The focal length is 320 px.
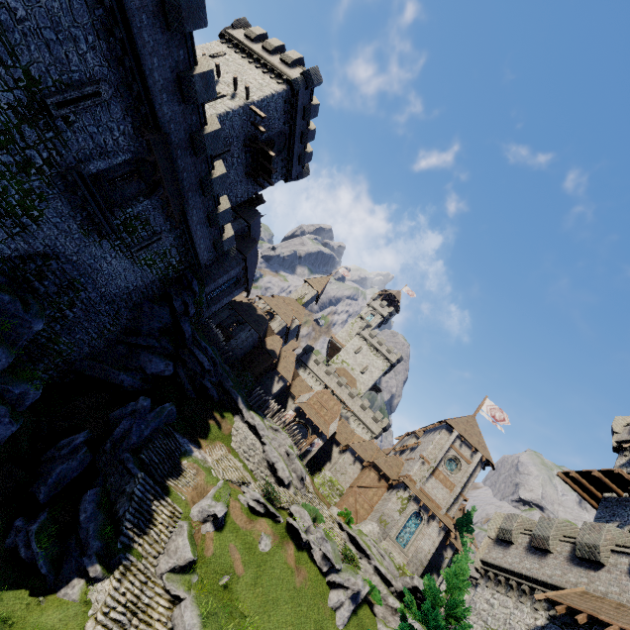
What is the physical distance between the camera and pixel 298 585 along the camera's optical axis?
2202 centimetres

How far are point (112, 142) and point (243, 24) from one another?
84.8 feet

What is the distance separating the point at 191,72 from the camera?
15443mm

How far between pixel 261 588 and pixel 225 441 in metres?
13.2

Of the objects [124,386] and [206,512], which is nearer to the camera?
[206,512]

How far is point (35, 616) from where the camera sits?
42.9ft

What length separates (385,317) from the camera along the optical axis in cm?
7769

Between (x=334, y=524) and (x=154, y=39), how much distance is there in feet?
128

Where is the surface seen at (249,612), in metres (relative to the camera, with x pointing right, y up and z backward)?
(-3.89, -17.59, -18.71)

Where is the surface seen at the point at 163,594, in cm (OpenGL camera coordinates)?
(-776, -1438, -1628)

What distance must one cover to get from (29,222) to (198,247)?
1073cm

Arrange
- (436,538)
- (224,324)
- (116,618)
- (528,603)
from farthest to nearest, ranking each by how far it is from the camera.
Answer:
(224,324)
(436,538)
(528,603)
(116,618)

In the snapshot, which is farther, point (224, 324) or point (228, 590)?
point (224, 324)

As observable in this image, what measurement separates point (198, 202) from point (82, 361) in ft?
47.3

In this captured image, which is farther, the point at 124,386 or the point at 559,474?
the point at 559,474

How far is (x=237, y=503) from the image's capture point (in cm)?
2398

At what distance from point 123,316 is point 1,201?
11.3 m

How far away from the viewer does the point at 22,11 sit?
35.6ft

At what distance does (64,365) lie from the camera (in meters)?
22.3

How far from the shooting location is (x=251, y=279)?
117 feet

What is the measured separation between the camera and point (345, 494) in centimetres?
3752

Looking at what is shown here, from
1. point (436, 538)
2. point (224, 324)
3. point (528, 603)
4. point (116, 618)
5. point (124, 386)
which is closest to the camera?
point (116, 618)

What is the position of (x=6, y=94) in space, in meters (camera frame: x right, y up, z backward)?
(-11.60, 8.28, -11.92)
